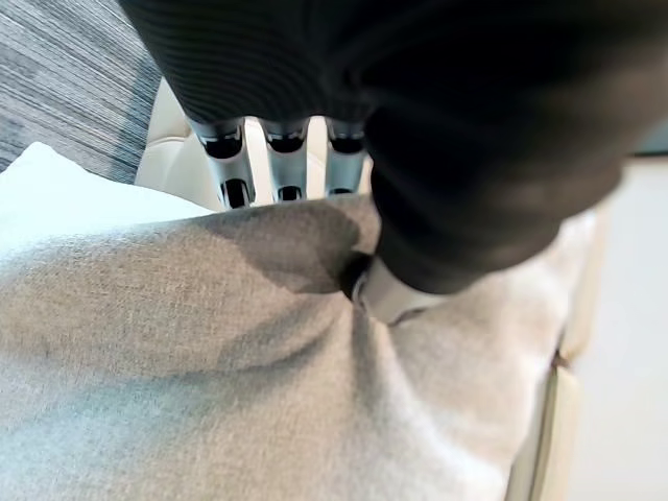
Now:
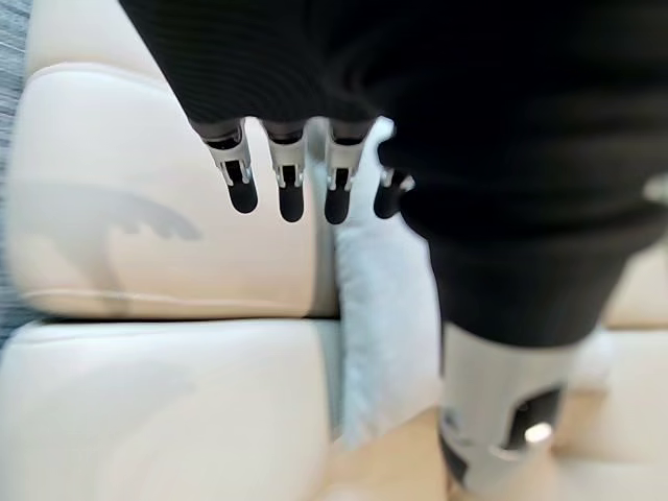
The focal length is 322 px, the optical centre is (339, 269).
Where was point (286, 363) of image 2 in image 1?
hidden
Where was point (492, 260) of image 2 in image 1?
on the gripper
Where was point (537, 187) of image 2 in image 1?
on the gripper
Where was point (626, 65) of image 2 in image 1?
on the gripper
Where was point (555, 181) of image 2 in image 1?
on the gripper
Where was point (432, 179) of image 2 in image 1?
on the gripper
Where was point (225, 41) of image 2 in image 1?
on the gripper
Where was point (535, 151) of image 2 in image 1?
on the gripper
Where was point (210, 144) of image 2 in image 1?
on the gripper
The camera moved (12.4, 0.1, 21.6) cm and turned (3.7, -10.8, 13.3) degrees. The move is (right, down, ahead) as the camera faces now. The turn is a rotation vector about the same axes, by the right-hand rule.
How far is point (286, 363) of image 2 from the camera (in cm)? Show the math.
In image 1: hidden, so can't triangulate
Depth ≈ 36.3 cm
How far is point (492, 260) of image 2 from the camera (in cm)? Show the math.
In image 1: it moves with the camera, so can't triangulate
Depth ≈ 5.1 cm
